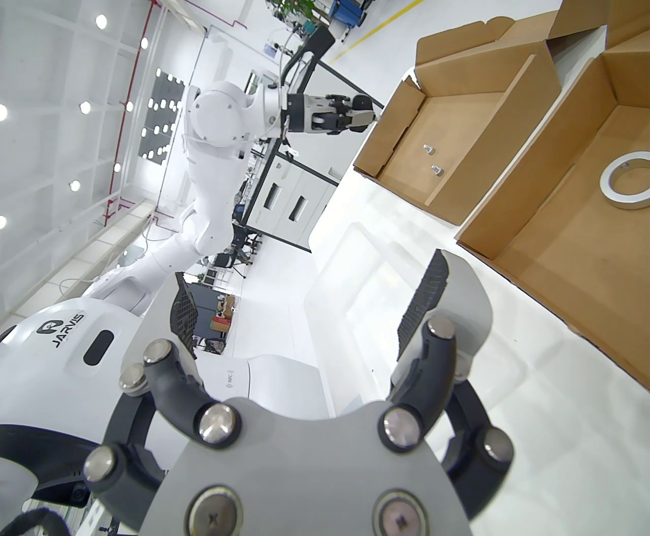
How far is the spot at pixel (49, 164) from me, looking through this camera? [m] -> 3.745m.
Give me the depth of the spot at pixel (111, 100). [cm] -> 447.3cm.
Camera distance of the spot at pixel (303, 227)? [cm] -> 126.7cm.
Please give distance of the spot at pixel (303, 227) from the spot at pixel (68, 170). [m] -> 5.401m.
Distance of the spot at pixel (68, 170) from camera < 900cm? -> Yes.
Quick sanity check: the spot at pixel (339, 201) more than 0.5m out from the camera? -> Yes.
